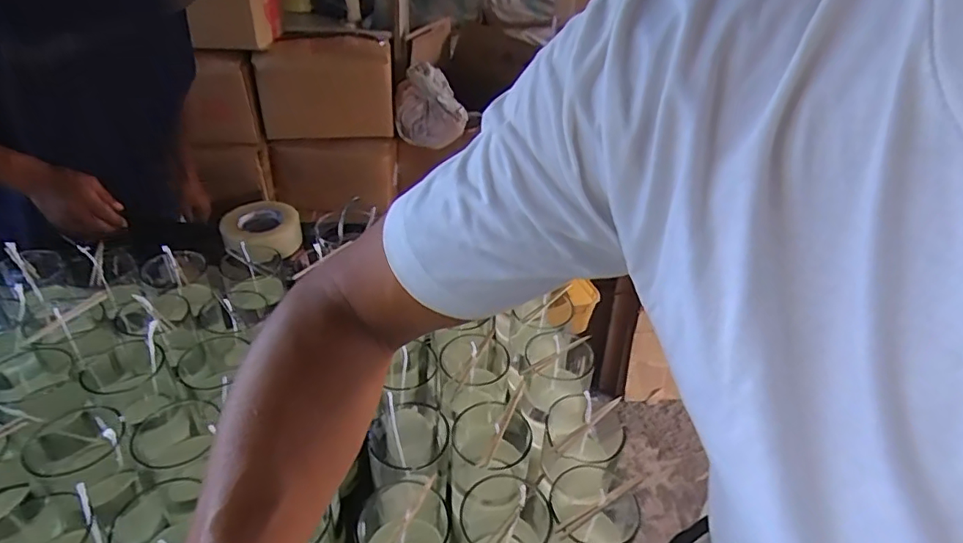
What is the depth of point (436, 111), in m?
1.52
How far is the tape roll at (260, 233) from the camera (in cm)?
101.1
